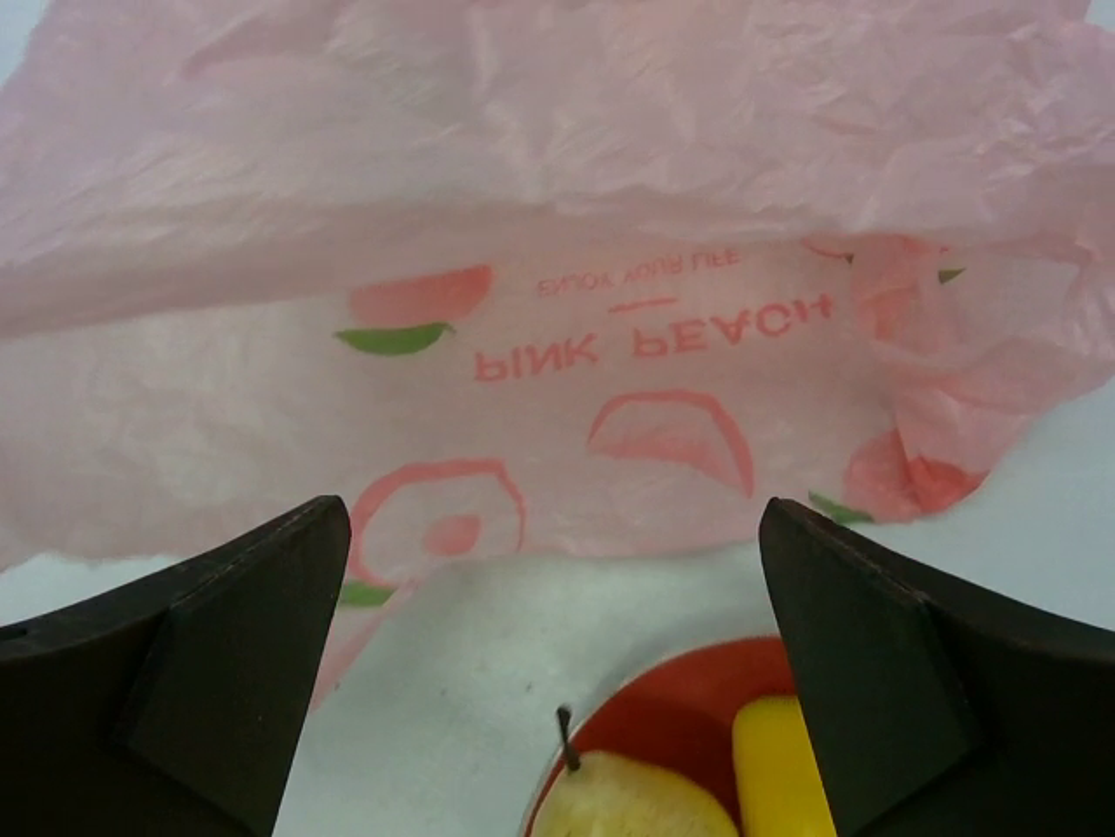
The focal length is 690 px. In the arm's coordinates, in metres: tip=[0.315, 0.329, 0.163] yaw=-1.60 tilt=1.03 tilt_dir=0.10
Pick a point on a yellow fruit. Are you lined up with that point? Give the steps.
Yellow fruit: pixel (784, 802)
Where the gripper would land, going straight down: (620, 510)
Gap right in the image ≈ 0.059 m
Gap up in the image ≈ -0.099 m
Image right, in the arm's axes = (cos(yaw), sin(yaw)) = (cos(-1.60), sin(-1.60)) = (-0.029, -1.000)
Image up, in the arm's axes = (-sin(yaw), cos(yaw)) = (1.000, -0.029)
Move = gap right × image right + gap up × image up = 0.059 × (-0.029, -1.000) + (-0.099) × (1.000, -0.029) = (-0.101, -0.056) m
Goal = tip + move = (0.315, 0.329) + (-0.101, -0.056) = (0.214, 0.273) m
Distance to move = √((-0.101)² + (-0.056)²) = 0.115 m
Lined up (within 0.02 m)? 0.115 ≥ 0.02, so no
